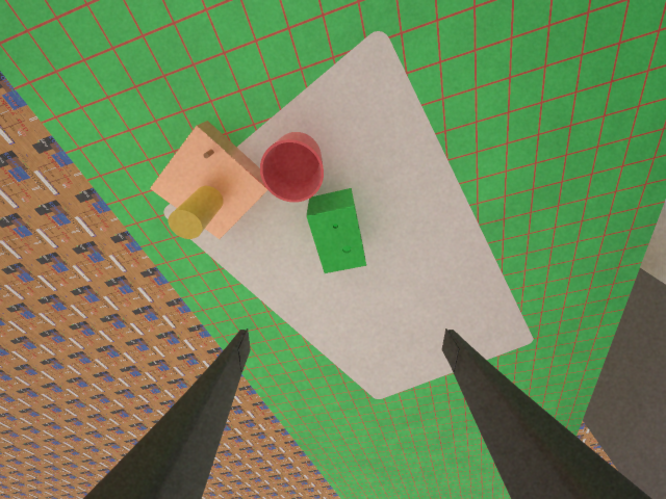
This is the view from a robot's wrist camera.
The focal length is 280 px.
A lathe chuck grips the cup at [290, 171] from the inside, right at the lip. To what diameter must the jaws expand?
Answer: 4.5 centimeters
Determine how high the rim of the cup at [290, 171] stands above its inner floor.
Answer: 3.7 centimeters
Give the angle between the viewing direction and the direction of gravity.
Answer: 33 deg
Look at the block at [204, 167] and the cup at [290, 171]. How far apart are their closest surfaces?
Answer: 1.0 centimeters
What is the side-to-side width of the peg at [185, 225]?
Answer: 2.4 centimeters
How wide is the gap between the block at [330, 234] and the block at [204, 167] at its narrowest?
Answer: 3.7 centimeters
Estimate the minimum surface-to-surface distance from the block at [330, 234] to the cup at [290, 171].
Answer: 1.5 centimeters
